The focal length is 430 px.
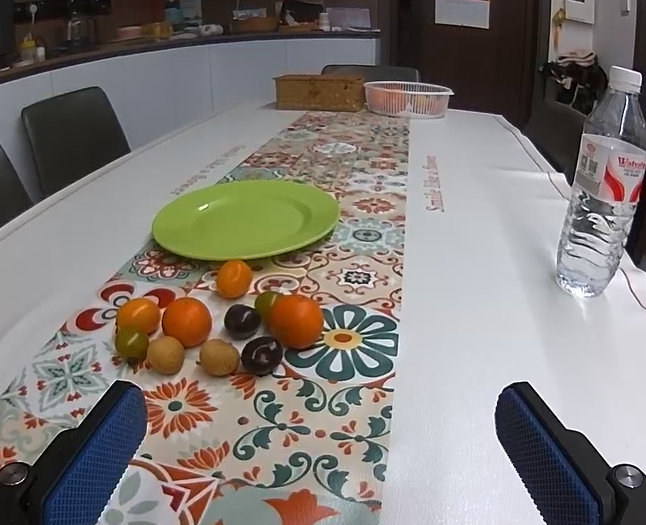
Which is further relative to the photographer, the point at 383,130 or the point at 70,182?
the point at 70,182

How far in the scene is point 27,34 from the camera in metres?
1.246

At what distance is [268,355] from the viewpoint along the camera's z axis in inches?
11.29

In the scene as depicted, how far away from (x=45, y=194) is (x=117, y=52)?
692mm

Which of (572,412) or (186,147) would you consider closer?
(572,412)

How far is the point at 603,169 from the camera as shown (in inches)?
12.05

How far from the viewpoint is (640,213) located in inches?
66.68

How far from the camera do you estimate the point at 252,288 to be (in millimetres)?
390

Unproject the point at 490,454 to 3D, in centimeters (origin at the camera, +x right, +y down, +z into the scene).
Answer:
(10.3, 11.8, 22.8)

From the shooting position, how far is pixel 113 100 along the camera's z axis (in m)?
1.368

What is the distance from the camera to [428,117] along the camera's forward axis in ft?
3.644

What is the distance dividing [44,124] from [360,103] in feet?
3.100

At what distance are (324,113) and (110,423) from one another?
116.6 centimetres

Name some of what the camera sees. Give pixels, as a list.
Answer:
- water bottle (602, 190)

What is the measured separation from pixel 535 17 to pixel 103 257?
8.345ft

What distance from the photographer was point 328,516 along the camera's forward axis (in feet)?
0.652

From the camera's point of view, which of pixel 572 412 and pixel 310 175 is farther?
pixel 310 175

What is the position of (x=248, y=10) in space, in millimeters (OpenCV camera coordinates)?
(-433, -1467, 2146)
